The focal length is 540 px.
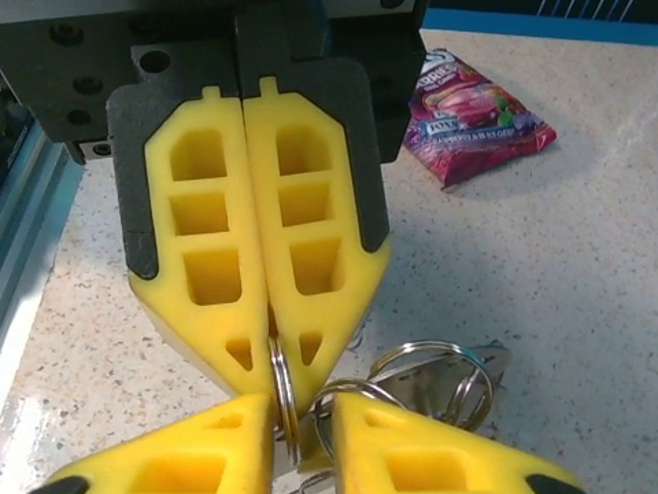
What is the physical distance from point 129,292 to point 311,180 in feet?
0.837

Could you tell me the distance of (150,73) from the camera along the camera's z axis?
110 millimetres

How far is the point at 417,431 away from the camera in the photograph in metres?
0.077

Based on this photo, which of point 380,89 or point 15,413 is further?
point 15,413

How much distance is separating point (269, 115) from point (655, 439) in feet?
1.041

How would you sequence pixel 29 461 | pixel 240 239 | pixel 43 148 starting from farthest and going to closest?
pixel 43 148 → pixel 29 461 → pixel 240 239

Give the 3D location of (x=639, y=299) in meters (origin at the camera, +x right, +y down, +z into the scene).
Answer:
(0.213, 0.036, 0.382)

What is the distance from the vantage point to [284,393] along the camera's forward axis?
0.325 feet

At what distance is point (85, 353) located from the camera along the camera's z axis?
0.298 m

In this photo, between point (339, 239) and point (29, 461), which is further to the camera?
point (29, 461)

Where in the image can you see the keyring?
[285,387]

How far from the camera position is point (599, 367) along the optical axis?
34.3cm

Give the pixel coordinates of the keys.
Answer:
(458,367)

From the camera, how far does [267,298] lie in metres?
0.104

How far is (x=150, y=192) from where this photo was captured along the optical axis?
0.331ft

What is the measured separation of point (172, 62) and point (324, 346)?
0.217 feet

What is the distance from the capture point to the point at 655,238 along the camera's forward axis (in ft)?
1.399

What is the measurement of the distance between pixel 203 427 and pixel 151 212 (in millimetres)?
43

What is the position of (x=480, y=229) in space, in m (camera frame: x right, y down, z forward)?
(0.112, -0.013, 0.406)
